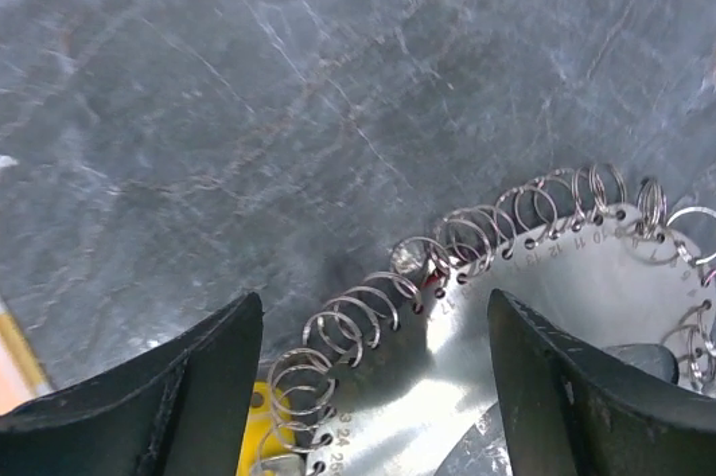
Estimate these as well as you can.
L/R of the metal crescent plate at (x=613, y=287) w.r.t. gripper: Right.
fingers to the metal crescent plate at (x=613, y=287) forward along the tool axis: 35 millimeters.
